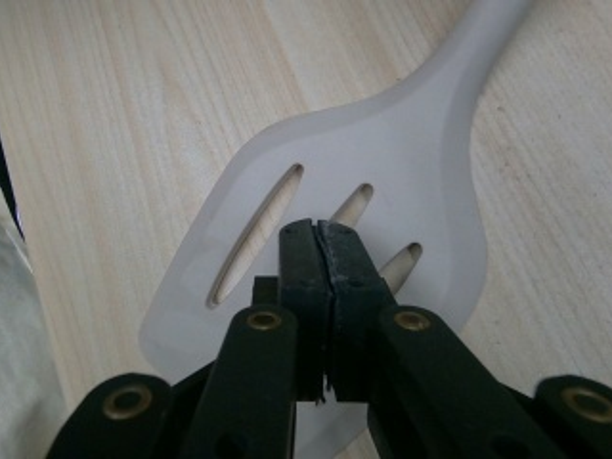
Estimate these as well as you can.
Tell me if the surface at (104, 362) is beyond 5.9 cm from the camera. (Y/N) Y
Find the real distance, not the image one, between the spatula near (437, 163) and the surface at (276, 345). [cm] The distance from the spatula near (437, 163) to the surface at (276, 345) is 7.6 cm.
If I'm looking through this camera, how far away is the spatula near (437, 163), in cm? Relative to the camera, the spatula near (437, 163) sits at a depth of 11.7 cm.
